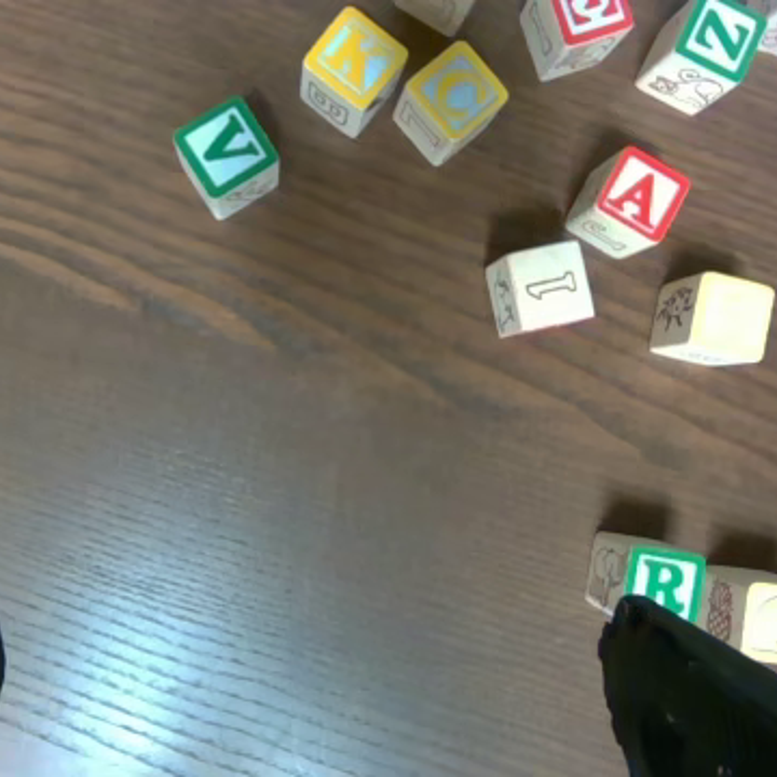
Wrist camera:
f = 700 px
To align with the gripper, the cube at pixel (227, 152) must be shifted in the image frame to the right.
Increasing the gripper's distance from the pale block at pixel (538, 279) requires a lateral move to the left.
the on-screen vertical direction for getting the cube at pixel (227, 152) to the pale block at pixel (538, 279) is down
